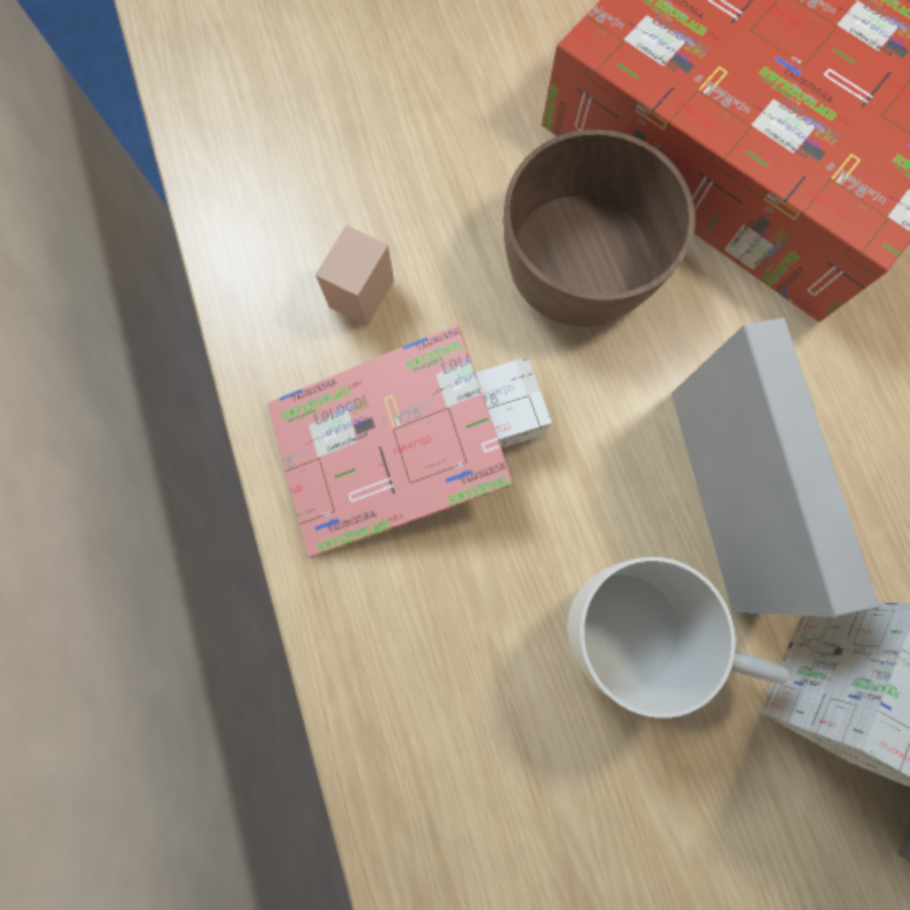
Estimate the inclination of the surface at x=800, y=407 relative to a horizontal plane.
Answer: 0°.
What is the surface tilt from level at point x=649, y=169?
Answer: 86°.
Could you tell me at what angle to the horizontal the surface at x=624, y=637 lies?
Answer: 0°.
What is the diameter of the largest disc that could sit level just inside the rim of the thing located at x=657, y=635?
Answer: 77 mm.
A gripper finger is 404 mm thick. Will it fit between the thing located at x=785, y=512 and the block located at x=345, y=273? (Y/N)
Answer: N.
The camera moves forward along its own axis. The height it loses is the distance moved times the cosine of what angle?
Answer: 13°.
